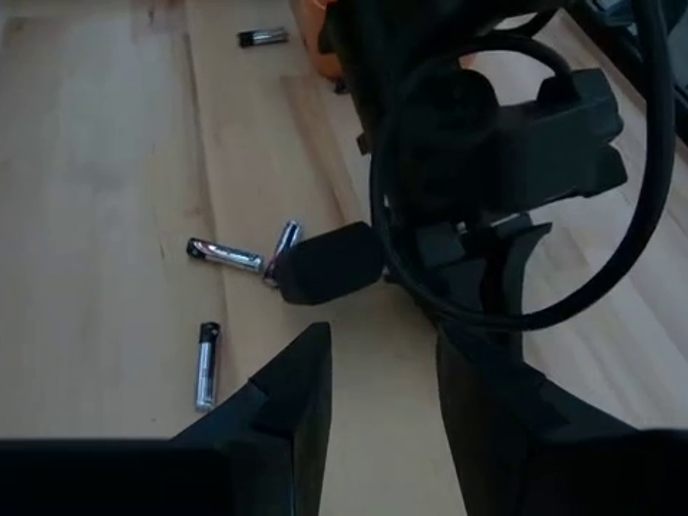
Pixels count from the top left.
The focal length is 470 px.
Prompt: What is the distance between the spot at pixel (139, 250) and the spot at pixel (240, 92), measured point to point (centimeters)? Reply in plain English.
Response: The straight-line distance between the spot at pixel (139, 250) and the spot at pixel (240, 92) is 15.2 cm.

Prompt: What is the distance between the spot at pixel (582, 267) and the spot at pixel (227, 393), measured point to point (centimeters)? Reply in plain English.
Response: The straight-line distance between the spot at pixel (582, 267) and the spot at pixel (227, 393) is 23.5 cm.

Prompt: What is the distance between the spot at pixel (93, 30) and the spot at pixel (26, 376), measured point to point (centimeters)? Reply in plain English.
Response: The straight-line distance between the spot at pixel (93, 30) and the spot at pixel (26, 376) is 28.3 cm.

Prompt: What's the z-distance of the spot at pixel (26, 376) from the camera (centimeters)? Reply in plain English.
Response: The distance from the camera to the spot at pixel (26, 376) is 21.5 cm.

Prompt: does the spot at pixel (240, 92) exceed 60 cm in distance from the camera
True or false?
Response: False.

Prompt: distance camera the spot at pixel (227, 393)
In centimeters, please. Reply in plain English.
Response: The spot at pixel (227, 393) is at a depth of 22.7 cm.

